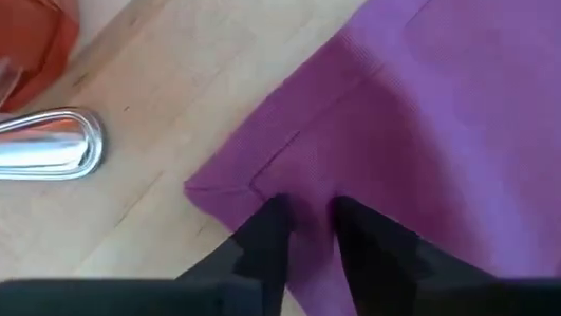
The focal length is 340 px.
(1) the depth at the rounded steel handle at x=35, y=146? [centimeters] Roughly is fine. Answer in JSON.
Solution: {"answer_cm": 9}
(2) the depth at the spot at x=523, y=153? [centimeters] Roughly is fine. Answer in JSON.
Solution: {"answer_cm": 10}
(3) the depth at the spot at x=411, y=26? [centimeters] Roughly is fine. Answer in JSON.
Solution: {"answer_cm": 10}
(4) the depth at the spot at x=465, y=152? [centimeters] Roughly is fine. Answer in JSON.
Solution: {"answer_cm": 10}
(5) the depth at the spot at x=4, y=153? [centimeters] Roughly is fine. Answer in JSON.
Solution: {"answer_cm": 9}
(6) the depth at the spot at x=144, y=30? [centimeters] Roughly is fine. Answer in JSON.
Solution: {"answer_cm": 8}
